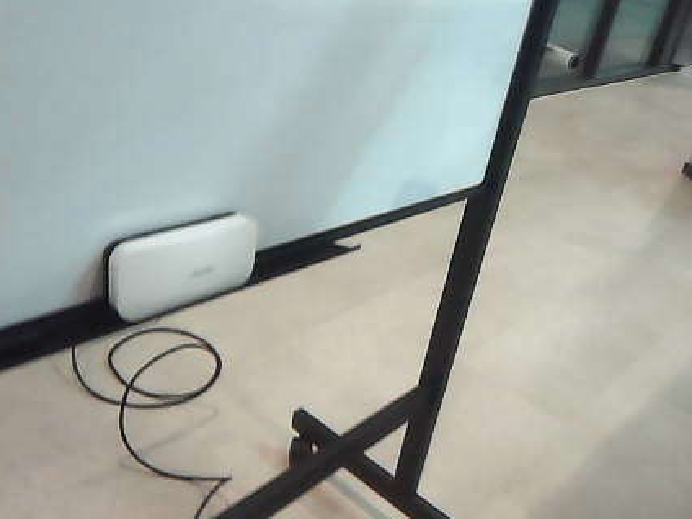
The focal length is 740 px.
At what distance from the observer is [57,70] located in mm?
482

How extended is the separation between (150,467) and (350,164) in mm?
855

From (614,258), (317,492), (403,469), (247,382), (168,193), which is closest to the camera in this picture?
(168,193)

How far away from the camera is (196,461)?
1.386 metres

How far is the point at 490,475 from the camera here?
144.2 cm

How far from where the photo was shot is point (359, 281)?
2075 millimetres

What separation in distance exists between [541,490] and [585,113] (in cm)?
314.5

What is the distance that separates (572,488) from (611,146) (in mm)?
2579

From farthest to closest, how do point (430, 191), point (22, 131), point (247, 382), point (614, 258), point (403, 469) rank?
point (614, 258) → point (247, 382) → point (403, 469) → point (430, 191) → point (22, 131)

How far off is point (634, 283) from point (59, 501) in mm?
1767

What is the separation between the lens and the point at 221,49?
22.22 inches

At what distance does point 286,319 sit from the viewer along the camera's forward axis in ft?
6.067

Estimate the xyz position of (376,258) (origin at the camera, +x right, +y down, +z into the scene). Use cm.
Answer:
(9.0, -0.2, 221.7)

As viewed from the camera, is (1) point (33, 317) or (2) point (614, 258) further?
(2) point (614, 258)

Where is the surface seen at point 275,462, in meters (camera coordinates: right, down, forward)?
(-0.134, 0.385, 1.404)

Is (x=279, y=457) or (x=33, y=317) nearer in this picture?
(x=33, y=317)

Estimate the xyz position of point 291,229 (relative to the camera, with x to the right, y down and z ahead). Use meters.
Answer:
(-0.051, -0.028, 0.711)

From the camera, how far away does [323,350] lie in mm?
1753

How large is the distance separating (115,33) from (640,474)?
139.2cm

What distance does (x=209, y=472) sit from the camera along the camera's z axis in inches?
53.71

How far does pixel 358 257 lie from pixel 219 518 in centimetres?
140.7

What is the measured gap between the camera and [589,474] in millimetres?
1480

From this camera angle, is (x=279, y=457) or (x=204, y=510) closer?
(x=204, y=510)
